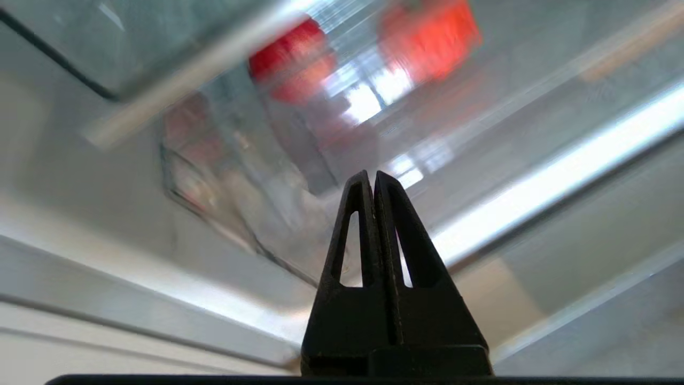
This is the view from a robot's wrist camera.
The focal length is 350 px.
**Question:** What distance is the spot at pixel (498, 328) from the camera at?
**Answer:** 23.8 cm.

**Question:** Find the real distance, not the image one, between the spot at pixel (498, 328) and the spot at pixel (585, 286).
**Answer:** 6.4 cm.

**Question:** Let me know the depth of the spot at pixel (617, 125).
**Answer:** 24.4 cm.

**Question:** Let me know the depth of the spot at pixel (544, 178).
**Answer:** 25.3 cm.

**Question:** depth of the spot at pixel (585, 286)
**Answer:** 23.1 cm.

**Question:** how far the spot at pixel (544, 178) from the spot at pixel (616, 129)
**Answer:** 6.0 cm.

